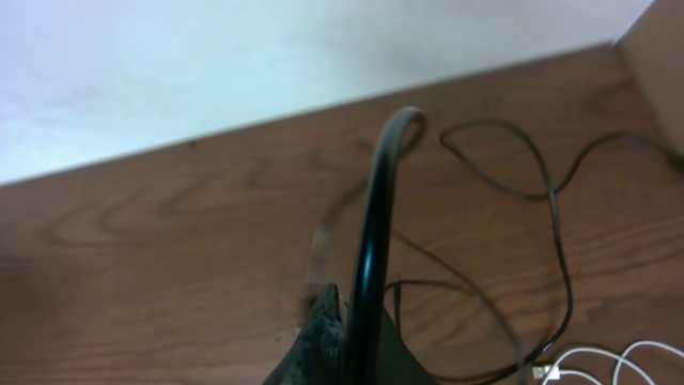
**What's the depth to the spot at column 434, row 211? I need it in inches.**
Approximately 18.2 in.

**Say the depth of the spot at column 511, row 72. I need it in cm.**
Estimated at 51.2 cm.

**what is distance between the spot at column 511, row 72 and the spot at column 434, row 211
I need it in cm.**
Roughly 24.6 cm in a straight line.

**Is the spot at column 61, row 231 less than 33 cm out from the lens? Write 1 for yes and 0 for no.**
0

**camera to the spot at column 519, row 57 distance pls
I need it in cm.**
50.2 cm, roughly.

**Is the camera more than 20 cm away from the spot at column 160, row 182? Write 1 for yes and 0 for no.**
1

